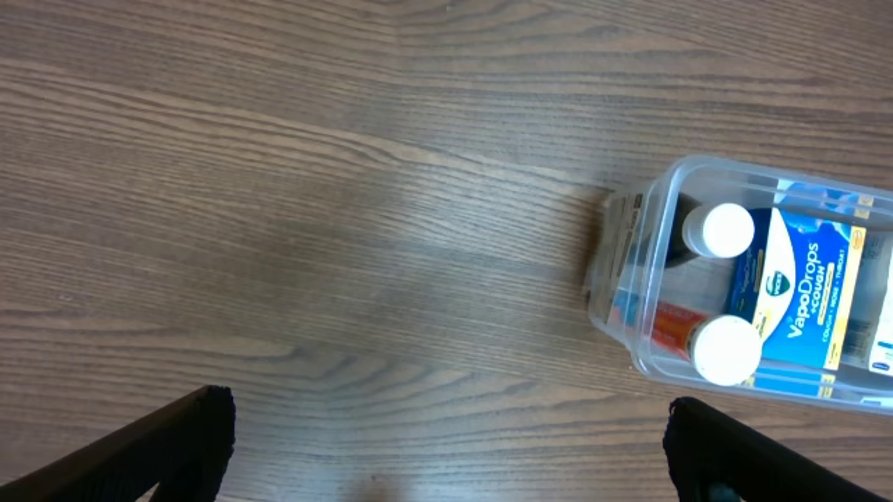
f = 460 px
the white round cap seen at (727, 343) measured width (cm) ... 3.6
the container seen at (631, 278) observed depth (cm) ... 27.2
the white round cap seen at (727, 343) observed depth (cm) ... 21.7
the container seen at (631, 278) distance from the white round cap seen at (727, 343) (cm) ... 6.7
